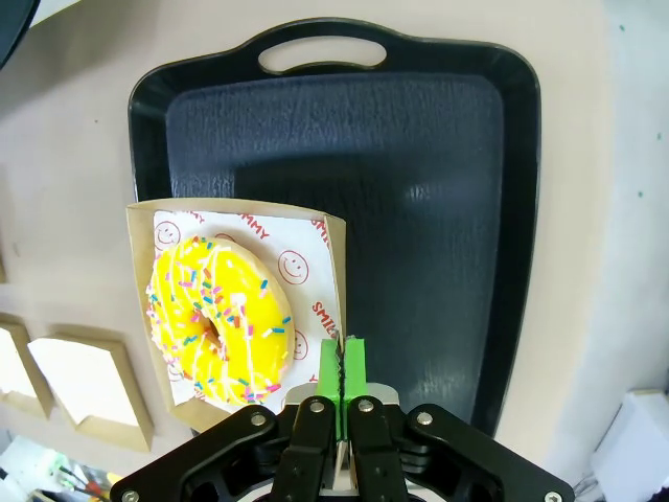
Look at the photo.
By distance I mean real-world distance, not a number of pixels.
Length of the straight line joining pixel <64, 90> and pixel <179, 144>? Answer in a sentence. -> distance from pixel <64, 90> to pixel <179, 144> is roughly 147 millimetres
Camera-to-pixel <233, 260> range? Answer in a sentence. -> From the viewpoint of this photo, pixel <233, 260> is 156 millimetres away.
the depth at pixel <179, 144>? Answer in a sentence. -> The camera's distance to pixel <179, 144> comes out to 265 millimetres.
Report the depth value at pixel <253, 293>. Answer in a sentence. -> From where the picture was taken, pixel <253, 293> is about 157 millimetres away.
